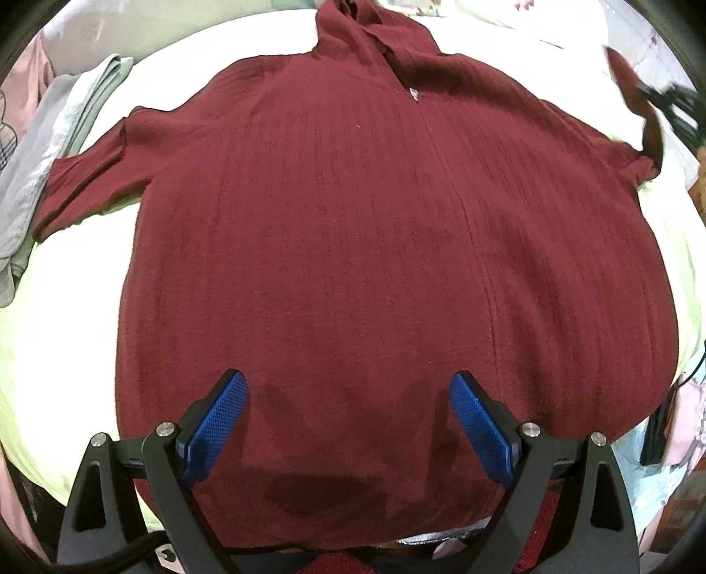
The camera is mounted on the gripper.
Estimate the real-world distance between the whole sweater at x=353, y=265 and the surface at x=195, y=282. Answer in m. 0.093
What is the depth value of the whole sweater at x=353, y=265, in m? 0.144
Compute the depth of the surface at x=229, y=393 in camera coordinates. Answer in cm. 9.4
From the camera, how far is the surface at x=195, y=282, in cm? 14.3
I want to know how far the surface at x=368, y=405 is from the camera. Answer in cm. 12.0
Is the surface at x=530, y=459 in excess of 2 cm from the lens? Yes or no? Yes
